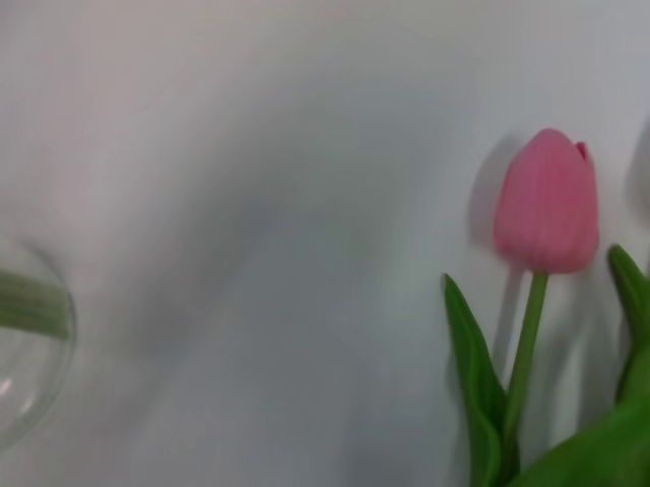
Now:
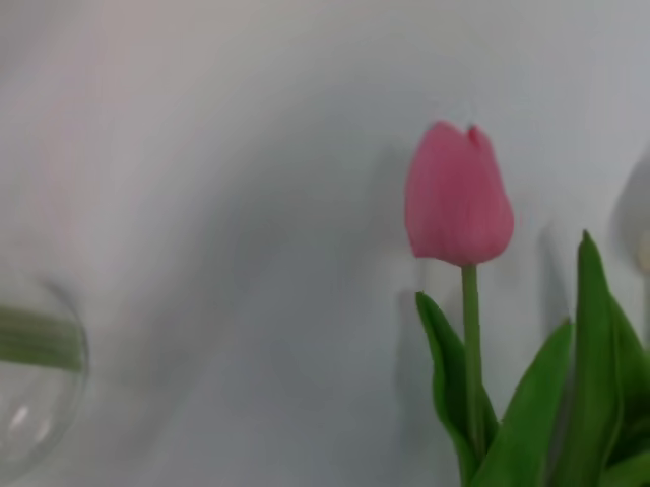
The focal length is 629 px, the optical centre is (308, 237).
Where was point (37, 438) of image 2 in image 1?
[21, 410]
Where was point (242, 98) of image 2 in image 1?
[236, 51]
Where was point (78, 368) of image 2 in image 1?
[65, 336]
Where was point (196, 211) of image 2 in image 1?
[189, 170]
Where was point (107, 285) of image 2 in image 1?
[94, 248]
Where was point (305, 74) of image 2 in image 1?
[303, 25]
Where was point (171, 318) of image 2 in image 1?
[163, 282]
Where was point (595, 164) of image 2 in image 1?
[610, 119]
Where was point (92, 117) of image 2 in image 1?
[77, 70]
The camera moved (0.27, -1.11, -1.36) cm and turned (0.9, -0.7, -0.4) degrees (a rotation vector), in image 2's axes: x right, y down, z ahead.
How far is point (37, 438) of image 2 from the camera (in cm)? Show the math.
In image 1: (21, 410)
Lens distortion: small
Without the rotation = (21, 410) rotated by (-0.9, 0.7, 0.4) degrees = (28, 418)
Shift in y = 418 - 438 = -20 px
Pixels from centre = 418 - 237 = 181 px
Depth = (focal length * move down - pixels from centre * move ahead) / shift = (629 * (-1.11) - 181 * (-1.36)) / (-20) = (-698.19 - (-246.16)) / (-20) = -452.03 / (-20) = 22.6 cm
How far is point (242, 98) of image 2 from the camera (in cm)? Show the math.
In image 1: (236, 51)
Lens distortion: small
Without the rotation = (236, 51) rotated by (-0.9, 0.7, 0.4) degrees = (245, 61)
Shift in y = 61 - 98 = -37 px
Pixels from centre = 61 - 237 = -176 px
Depth = (focal length * move down - pixels from centre * move ahead) / shift = (629 * (-1.11) - (-176) * (-1.36)) / (-37) = (-698.19 - 239.36) / (-37) = -937.55 / (-37) = 25.3 cm
